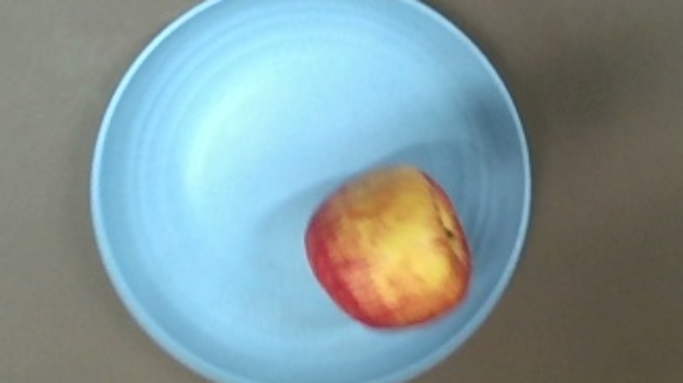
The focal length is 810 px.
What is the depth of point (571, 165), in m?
0.418
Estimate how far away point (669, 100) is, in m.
0.419
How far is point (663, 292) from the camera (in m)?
0.442
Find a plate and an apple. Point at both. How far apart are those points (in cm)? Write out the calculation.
Plate: pixel (190, 180), depth ≈ 38.3 cm
Apple: pixel (386, 248), depth ≈ 33.8 cm
Offset across the image ≈ 10.0 cm
Depth offset = 38.3 − 33.8 = 4.5 cm
Straight-line distance = √(offset across the image² + depth offset²) = √(10.0² + 4.5²) = 11.0 cm
